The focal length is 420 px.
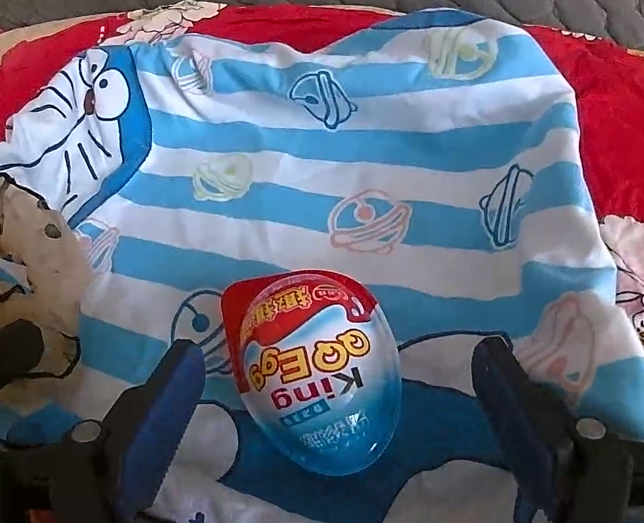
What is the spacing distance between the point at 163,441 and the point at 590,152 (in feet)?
0.818

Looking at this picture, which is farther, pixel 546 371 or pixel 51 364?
pixel 51 364

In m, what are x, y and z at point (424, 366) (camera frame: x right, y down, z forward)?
(0.039, 0.040, 0.155)

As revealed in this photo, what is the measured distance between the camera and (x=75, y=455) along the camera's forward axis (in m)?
0.067

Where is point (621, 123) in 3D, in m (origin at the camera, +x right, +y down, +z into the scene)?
(0.192, -0.086, 0.210)

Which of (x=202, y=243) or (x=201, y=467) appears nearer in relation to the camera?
(x=201, y=467)

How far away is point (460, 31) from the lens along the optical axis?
0.177 meters

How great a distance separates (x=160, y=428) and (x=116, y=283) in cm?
11.3

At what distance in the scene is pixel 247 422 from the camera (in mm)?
145

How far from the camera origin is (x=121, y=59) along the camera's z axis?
0.228m

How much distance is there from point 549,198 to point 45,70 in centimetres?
40.5

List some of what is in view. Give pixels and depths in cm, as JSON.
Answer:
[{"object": "red-and-blue plastic egg", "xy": [318, 377], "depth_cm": 11.2}, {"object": "blue-striped cartoon cloth", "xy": [394, 137], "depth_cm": 20.6}]

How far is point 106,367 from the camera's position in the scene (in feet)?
0.532

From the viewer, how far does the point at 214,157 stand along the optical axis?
22.3 cm

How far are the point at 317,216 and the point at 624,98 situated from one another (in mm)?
231

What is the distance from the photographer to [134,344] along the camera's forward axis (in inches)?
6.57

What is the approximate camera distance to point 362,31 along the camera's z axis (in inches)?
8.51

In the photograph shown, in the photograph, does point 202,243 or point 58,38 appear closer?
point 202,243
